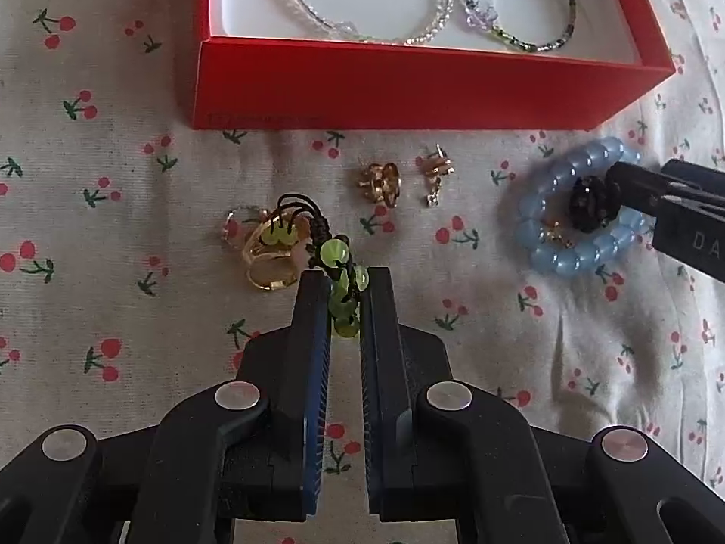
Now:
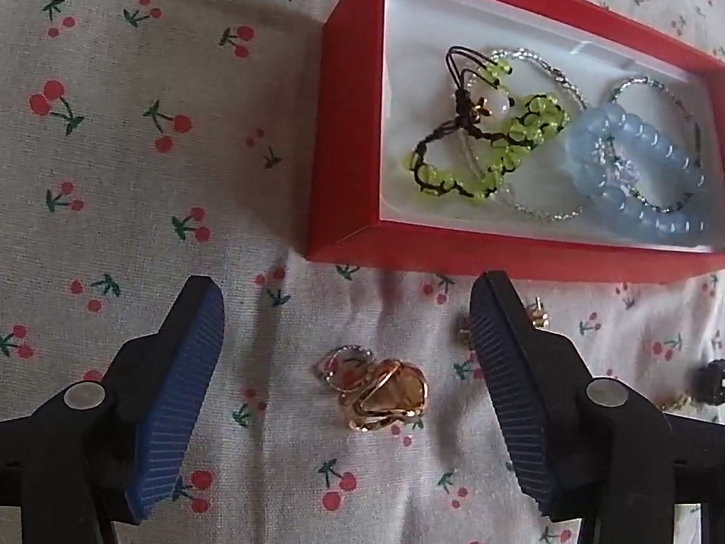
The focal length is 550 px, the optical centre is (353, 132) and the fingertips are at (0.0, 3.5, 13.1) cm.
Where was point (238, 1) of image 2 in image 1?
out of view
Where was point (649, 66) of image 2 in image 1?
out of view
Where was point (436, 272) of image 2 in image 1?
[326, 130]
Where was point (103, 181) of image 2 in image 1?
[4, 82]
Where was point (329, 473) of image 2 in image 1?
[238, 333]
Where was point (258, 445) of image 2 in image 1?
[164, 310]
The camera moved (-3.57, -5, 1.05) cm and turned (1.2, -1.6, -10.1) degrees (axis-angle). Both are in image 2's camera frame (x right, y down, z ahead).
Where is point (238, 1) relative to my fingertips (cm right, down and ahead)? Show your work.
In image 1: out of view, so can't triangulate
Depth ≈ 19.4 cm
Right of the camera ≈ -4.2 cm
Down from the camera ≈ -4.8 cm
From the fingertips = (right, down, depth) − fingertips = (-4.2, -4.8, 19.4) − (0.0, 3.5, 13.1) = (-4.2, -8.3, 6.3) cm
Would closing now pinch that exact spot? no
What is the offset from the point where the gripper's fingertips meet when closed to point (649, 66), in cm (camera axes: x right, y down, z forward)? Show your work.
In image 1: out of view, so can't triangulate
Depth ≈ 21.7 cm
Right of the camera ≈ 13.1 cm
Down from the camera ≈ -2.9 cm
From the fingertips = (right, down, depth) − fingertips = (13.1, -2.9, 21.7) − (0.0, 3.5, 13.1) = (13.1, -6.4, 8.6) cm
Would closing now pinch that exact spot? no
